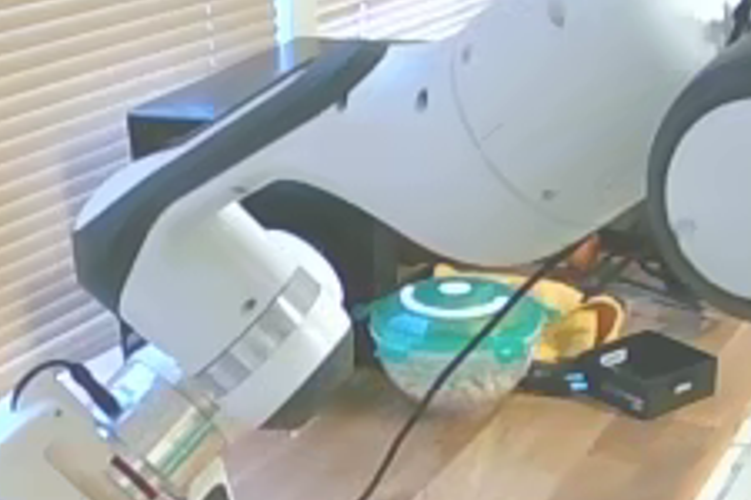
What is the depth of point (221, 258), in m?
0.733
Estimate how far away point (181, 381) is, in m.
0.822
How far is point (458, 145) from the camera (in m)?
0.584
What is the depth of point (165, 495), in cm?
86.6
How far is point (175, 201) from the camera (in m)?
0.700
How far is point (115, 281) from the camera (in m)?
0.734
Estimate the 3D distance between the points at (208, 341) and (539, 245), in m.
0.215
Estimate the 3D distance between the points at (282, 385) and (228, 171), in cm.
13.4
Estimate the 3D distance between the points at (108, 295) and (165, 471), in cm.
13.1
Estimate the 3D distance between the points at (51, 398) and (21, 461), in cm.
4.2
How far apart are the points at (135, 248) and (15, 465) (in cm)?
15.4
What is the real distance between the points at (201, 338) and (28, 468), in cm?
13.7
